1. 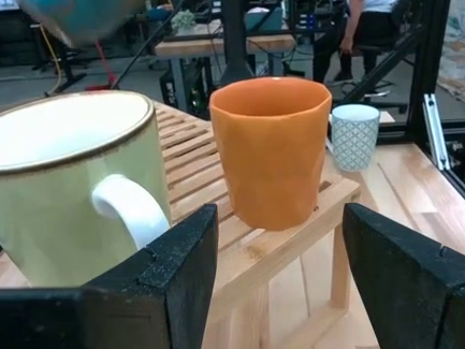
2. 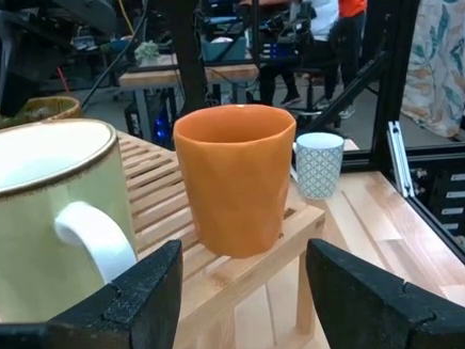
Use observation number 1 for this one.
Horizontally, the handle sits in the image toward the left.
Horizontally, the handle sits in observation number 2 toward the left.
